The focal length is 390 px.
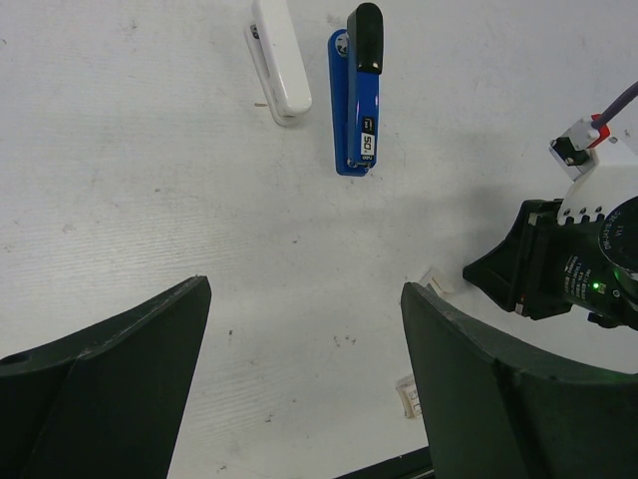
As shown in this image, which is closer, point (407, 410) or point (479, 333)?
point (479, 333)

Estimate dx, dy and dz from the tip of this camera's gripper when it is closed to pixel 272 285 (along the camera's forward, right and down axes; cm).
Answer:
(19.8, -3.4, 2.0)

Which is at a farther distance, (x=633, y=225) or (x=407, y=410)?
(x=407, y=410)

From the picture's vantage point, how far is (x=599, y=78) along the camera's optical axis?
54.2 cm

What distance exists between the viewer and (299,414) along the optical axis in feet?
1.12

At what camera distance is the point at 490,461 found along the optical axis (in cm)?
7.3

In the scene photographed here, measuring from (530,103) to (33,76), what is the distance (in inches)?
20.76

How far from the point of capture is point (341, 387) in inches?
14.07

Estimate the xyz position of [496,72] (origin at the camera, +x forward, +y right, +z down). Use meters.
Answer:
(0.475, 0.220, -0.210)

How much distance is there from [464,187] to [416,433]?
26.2cm

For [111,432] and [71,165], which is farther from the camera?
[71,165]

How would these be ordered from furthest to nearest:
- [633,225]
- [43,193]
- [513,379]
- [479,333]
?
[43,193]
[633,225]
[479,333]
[513,379]

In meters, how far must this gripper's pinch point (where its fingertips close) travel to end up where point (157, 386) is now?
0.06

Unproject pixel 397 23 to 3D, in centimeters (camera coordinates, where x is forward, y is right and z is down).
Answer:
(43.2, 8.9, -24.5)

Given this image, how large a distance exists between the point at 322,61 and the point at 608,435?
1.328ft

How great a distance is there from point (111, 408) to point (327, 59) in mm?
388

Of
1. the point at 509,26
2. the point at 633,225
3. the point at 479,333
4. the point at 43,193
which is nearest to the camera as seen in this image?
the point at 479,333

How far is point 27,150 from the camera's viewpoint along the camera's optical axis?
296 mm

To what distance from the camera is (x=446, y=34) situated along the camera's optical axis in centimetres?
45.5

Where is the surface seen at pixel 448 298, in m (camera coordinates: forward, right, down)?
(0.409, 0.137, 0.057)

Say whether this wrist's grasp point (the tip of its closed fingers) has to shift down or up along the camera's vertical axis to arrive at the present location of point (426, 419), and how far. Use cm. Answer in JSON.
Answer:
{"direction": "down", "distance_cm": 3.5}

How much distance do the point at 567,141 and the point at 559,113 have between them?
0.847 ft

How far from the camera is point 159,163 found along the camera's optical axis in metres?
0.33

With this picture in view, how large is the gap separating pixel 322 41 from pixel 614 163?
0.28 metres

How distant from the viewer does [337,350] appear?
361 millimetres

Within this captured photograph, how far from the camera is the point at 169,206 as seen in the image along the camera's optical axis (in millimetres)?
326

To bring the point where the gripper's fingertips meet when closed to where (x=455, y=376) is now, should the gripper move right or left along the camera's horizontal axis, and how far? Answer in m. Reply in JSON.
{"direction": "right", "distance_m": 0.037}
